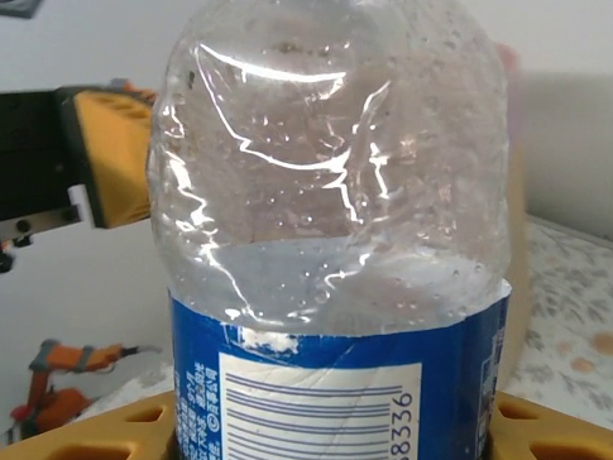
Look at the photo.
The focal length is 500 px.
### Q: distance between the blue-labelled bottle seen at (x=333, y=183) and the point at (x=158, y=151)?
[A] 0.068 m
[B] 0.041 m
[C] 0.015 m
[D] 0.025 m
[D] 0.025 m

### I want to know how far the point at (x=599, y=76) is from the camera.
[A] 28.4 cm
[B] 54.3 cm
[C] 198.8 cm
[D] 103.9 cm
[B] 54.3 cm

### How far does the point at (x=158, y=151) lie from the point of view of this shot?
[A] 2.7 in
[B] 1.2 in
[A] 2.7 in

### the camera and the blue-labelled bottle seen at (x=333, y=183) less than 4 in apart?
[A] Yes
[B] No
[A] Yes

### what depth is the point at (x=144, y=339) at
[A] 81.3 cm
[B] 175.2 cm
[A] 81.3 cm

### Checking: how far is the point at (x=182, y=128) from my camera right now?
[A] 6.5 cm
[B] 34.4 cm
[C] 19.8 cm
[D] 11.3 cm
[A] 6.5 cm

